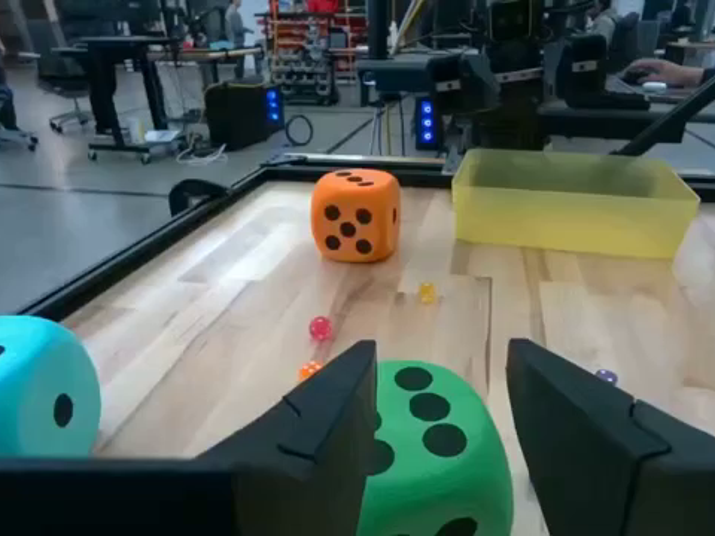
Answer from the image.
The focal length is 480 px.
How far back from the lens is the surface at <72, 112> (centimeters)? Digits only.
529.3
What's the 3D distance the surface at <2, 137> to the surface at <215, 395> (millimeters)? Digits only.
5520
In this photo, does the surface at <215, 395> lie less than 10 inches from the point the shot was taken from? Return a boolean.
false
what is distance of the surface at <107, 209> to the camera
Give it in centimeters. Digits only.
338.8
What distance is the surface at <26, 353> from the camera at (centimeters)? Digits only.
25.6
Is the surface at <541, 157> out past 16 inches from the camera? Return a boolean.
true
